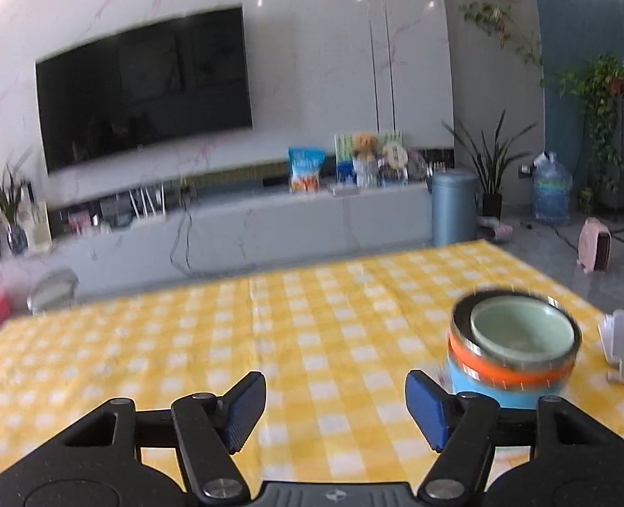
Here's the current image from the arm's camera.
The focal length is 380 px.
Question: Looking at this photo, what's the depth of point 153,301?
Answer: 0.68m from the camera.

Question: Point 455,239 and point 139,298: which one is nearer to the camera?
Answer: The nearer one is point 139,298.

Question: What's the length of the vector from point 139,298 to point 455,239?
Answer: Around 1.54m.

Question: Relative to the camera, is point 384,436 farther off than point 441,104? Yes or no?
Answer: No

